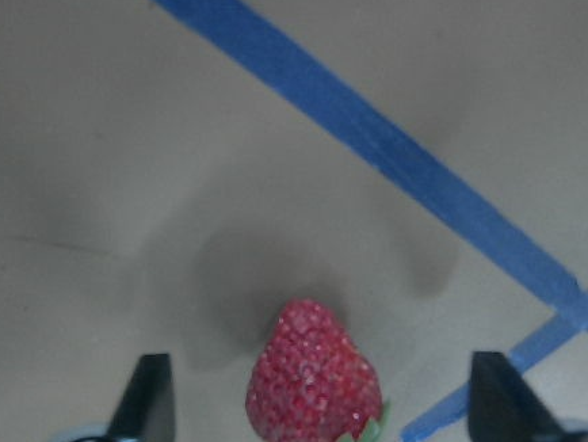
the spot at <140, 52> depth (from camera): 4.6 in
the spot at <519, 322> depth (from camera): 6.3 in
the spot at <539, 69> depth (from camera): 4.9 in
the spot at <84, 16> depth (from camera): 4.5 in
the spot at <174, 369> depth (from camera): 6.4 in
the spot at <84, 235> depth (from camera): 5.4 in
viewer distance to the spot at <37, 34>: 4.5 in
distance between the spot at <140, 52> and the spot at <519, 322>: 4.4 in
